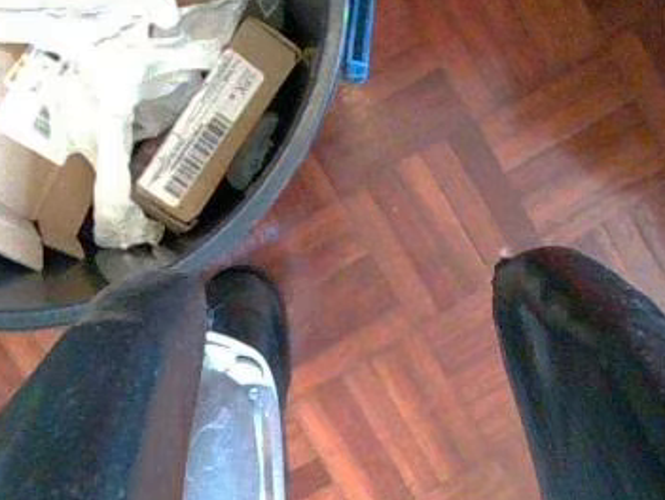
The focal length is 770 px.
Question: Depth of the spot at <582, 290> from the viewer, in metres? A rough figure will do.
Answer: 0.08 meters

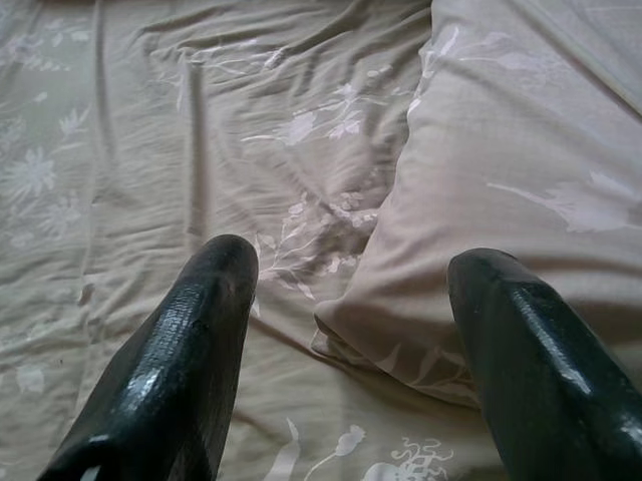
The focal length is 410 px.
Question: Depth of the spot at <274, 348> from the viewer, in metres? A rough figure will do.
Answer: 0.38 meters

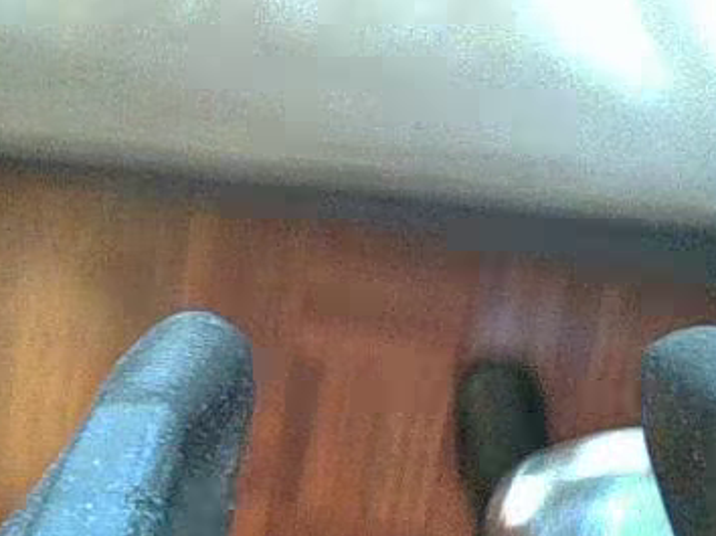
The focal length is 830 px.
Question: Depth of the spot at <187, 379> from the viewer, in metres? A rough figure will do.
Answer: 0.08 meters

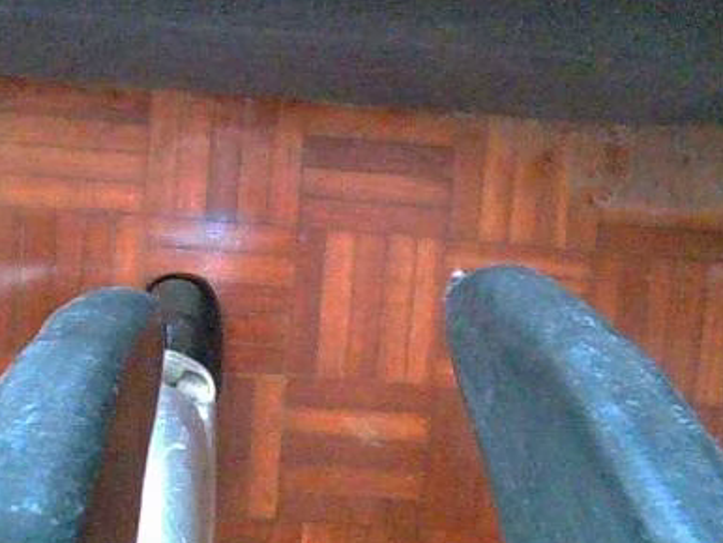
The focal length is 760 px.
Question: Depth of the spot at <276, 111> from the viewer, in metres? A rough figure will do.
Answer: 0.64 meters

